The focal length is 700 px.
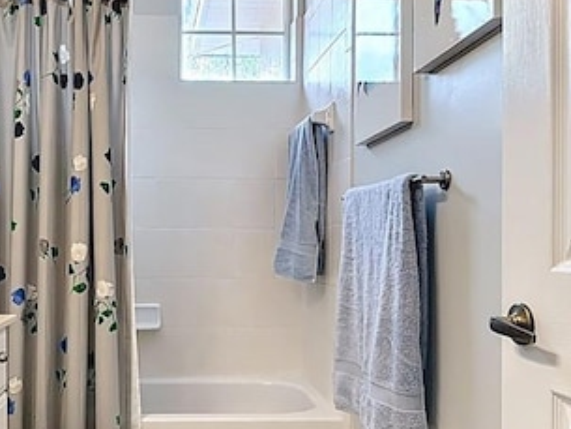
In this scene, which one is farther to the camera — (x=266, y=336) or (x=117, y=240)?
(x=266, y=336)

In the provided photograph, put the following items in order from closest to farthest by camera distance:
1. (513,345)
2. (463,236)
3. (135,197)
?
(513,345) < (463,236) < (135,197)

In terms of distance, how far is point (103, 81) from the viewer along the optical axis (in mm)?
2301

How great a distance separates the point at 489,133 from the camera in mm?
1493

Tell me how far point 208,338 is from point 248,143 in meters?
0.94

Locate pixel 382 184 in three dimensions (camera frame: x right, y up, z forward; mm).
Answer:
(254, 79, 1932)

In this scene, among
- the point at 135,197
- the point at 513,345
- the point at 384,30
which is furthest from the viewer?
the point at 135,197

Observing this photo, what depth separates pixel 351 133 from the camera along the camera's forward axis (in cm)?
255

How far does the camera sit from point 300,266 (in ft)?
9.59

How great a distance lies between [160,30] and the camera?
3260mm

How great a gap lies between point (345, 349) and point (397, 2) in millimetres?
1021

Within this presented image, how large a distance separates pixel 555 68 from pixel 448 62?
75 cm

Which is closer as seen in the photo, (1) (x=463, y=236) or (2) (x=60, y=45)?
(1) (x=463, y=236)

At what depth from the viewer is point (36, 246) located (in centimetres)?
224

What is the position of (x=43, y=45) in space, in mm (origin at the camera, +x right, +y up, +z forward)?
(-808, 563, 2271)

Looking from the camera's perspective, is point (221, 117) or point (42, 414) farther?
point (221, 117)

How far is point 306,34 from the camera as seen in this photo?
3.28m

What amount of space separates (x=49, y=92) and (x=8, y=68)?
164 mm

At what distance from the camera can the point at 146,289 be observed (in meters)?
3.22

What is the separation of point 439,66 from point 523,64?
71 centimetres

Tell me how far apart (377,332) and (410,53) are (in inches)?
29.2

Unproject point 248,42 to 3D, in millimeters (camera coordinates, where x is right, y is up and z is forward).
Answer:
(-191, 836, 3432)

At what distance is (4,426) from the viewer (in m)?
1.54
